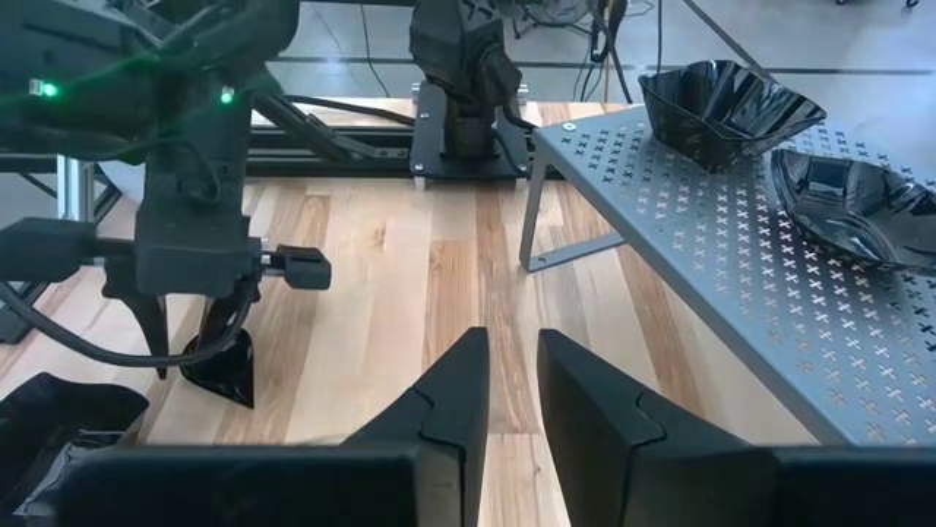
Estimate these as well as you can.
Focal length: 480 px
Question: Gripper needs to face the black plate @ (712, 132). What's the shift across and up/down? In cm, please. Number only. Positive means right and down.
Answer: [+13.3, -3.2]

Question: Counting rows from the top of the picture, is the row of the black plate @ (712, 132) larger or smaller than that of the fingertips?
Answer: smaller

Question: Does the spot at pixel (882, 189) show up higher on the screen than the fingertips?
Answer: yes

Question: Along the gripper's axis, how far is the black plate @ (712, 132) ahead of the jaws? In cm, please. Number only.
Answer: 19.7

